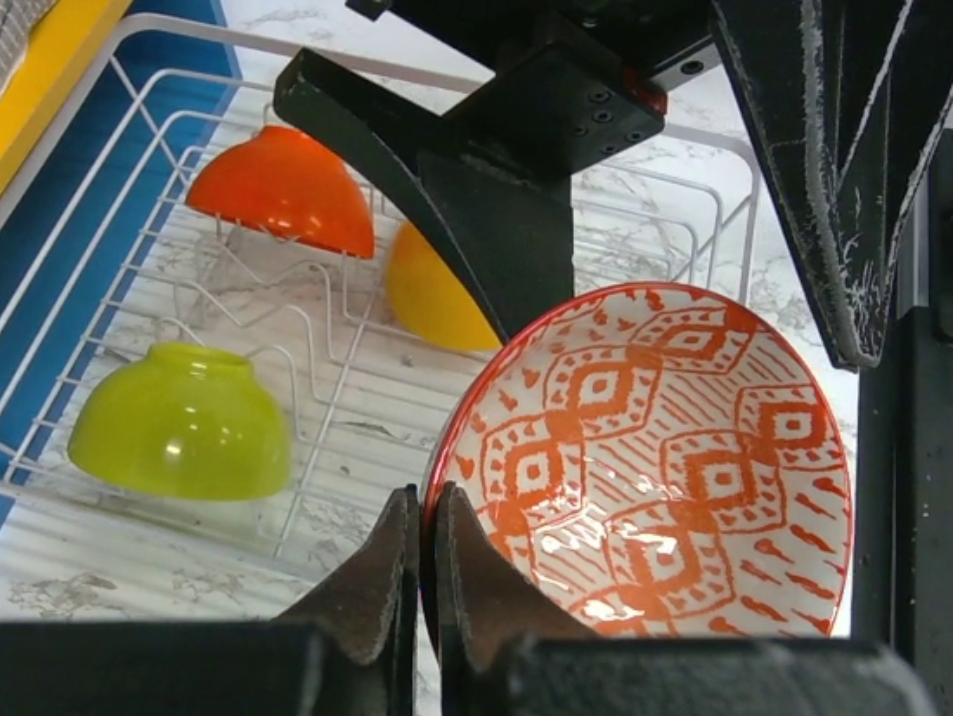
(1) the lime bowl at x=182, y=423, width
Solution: 9.7 cm
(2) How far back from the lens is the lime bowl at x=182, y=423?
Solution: 31.7 cm
